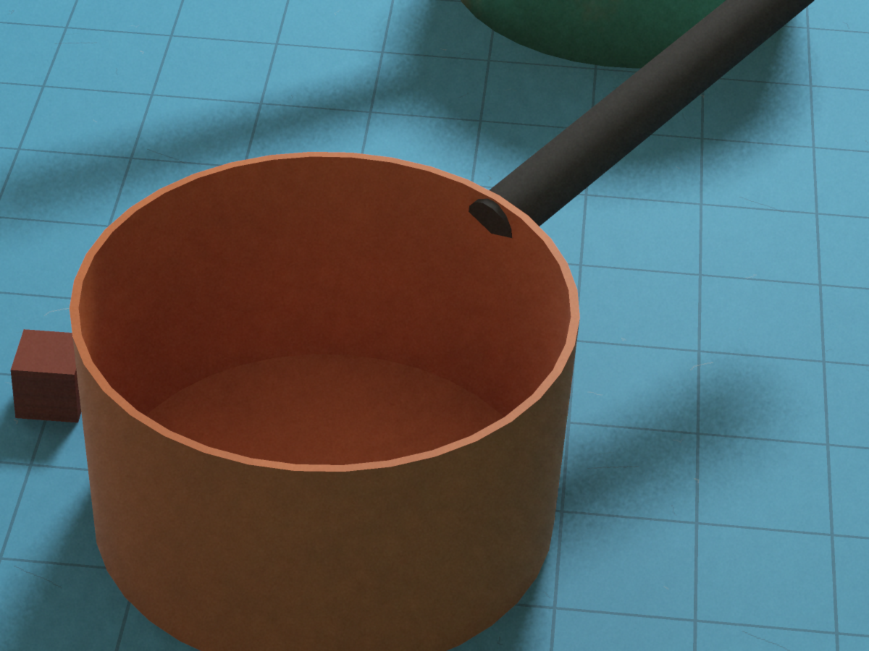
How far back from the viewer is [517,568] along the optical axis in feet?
2.714

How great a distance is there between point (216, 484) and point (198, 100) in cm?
34.5

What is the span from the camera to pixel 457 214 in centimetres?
87.8

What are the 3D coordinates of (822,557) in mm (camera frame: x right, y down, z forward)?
(137, 82, 863)

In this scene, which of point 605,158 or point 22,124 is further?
point 22,124

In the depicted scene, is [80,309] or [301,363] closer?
[80,309]

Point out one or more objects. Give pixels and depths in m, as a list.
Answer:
- pot [350,369]: 0.927 m

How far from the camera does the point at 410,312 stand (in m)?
0.915

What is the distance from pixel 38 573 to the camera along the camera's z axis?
0.845 meters

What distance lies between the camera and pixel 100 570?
847 millimetres

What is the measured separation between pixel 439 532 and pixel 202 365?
170 millimetres

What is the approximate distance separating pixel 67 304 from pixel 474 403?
0.556ft

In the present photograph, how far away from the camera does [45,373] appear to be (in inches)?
35.08

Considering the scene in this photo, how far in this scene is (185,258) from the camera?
2.893 feet

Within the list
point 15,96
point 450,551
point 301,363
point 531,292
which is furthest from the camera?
point 15,96

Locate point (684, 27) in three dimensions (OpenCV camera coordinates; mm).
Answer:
(112, -133, 1092)

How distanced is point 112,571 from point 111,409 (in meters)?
0.086

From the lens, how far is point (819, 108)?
3.551 feet
